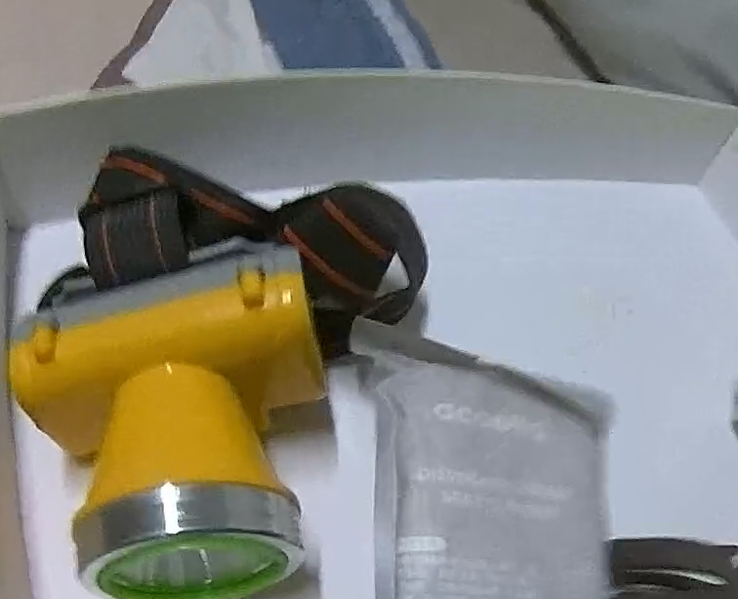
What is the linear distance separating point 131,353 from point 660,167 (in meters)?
0.26

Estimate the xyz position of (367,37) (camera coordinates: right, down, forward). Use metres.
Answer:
(-0.004, -0.132, 0.351)

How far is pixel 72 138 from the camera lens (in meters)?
0.22

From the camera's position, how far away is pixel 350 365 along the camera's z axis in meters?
0.22

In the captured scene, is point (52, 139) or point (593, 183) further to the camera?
point (593, 183)

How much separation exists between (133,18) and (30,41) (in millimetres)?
52

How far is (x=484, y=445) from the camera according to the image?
0.511ft

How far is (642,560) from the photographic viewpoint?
17.5cm

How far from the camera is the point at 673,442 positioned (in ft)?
0.75

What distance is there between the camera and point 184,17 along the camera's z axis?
1.072ft

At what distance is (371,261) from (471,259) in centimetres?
8.2

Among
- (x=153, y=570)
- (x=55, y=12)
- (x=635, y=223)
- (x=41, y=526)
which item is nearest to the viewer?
(x=153, y=570)

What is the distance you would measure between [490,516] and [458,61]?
0.983 feet

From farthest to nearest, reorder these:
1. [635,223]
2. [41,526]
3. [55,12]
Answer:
[55,12], [635,223], [41,526]

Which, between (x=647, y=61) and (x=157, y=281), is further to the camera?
(x=647, y=61)

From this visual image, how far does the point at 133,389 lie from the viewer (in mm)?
156

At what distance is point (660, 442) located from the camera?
0.23 meters

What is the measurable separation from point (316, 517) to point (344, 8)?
0.27 m

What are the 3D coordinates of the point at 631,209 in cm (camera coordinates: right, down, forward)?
(11.3, -4.4, 30.8)

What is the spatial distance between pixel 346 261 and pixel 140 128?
9.5 cm

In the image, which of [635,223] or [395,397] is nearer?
[395,397]

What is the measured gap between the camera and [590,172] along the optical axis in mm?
310

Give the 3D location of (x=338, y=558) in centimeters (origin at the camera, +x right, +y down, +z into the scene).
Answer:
(-0.9, 6.7, 18.1)
